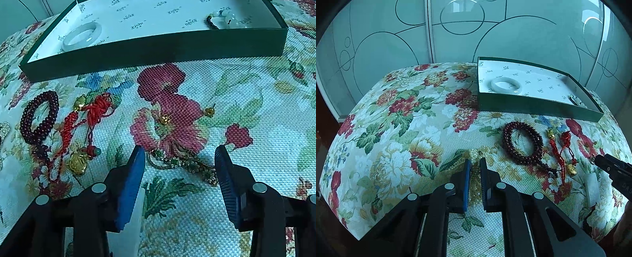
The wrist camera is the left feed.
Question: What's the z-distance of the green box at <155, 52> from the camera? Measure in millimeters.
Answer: 183 mm.

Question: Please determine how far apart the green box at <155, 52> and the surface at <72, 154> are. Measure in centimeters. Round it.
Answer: 12 cm.

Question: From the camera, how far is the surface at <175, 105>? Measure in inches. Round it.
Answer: 6 in.

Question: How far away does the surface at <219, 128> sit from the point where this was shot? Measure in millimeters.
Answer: 144 mm.

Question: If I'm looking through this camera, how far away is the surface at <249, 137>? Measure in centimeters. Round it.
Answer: 13 cm.

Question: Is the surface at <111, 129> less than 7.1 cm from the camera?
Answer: No.

